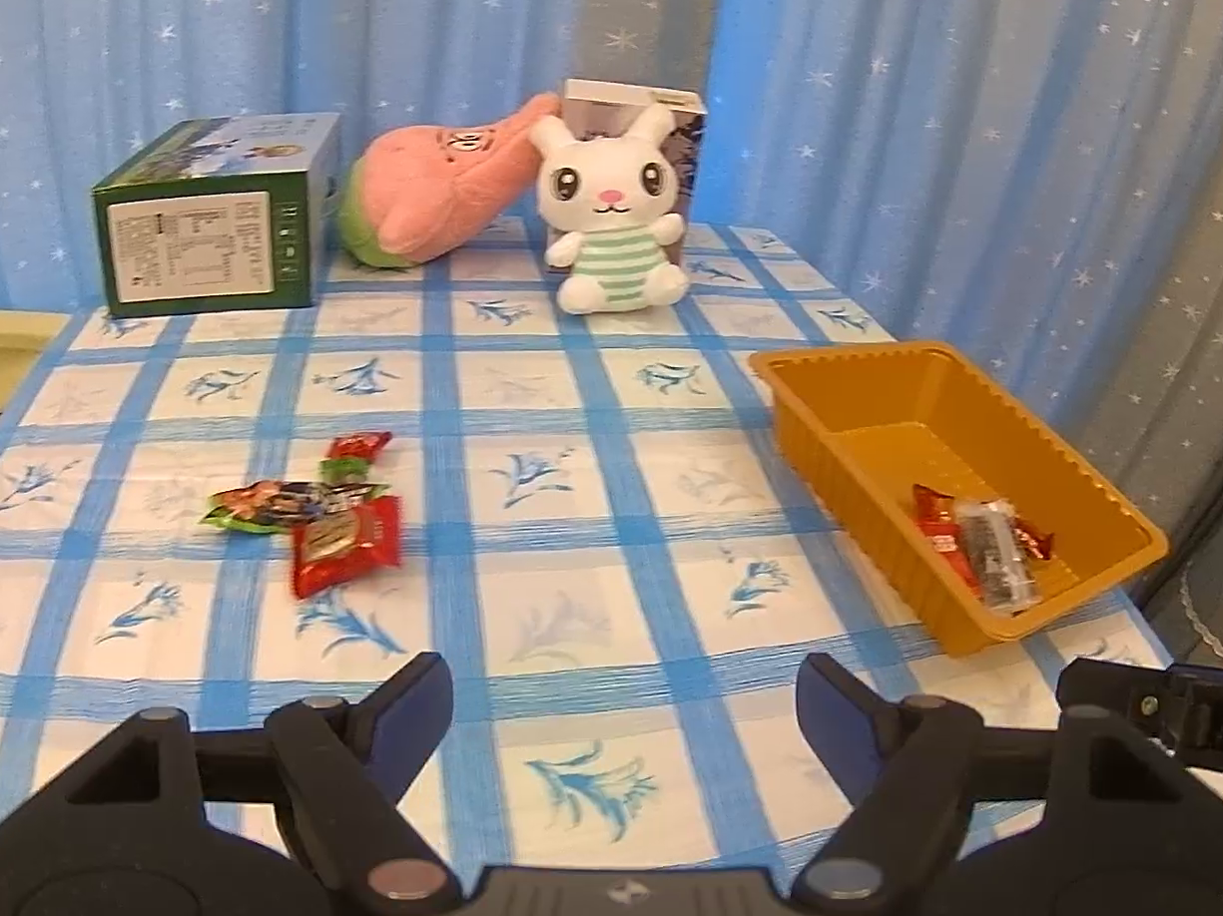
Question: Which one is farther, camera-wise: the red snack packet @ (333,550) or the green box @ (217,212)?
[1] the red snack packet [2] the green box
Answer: 2

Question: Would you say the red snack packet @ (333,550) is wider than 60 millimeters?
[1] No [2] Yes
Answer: 1

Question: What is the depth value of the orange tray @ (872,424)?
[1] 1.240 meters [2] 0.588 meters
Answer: 2

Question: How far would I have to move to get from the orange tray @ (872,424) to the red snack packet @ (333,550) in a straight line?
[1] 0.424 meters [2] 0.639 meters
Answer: 1

